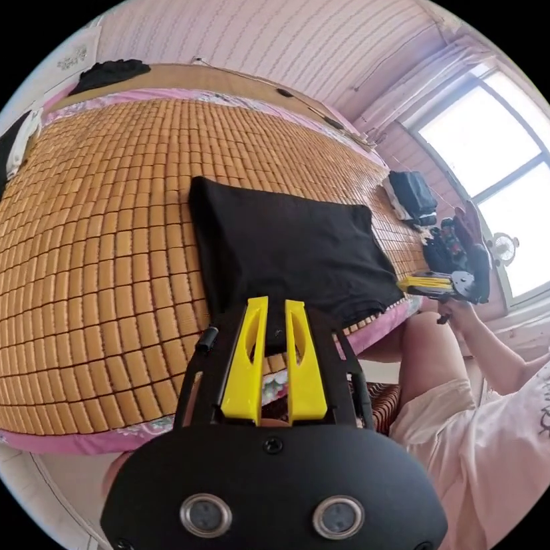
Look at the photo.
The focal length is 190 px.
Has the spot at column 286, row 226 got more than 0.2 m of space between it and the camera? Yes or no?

yes

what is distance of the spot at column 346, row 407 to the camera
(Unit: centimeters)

5.4 cm

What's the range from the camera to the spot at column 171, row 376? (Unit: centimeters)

16.9 cm

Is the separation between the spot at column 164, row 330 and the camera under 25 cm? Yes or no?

yes

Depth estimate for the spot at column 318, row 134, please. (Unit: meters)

0.736 m

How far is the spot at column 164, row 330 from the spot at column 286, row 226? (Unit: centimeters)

26.5 cm

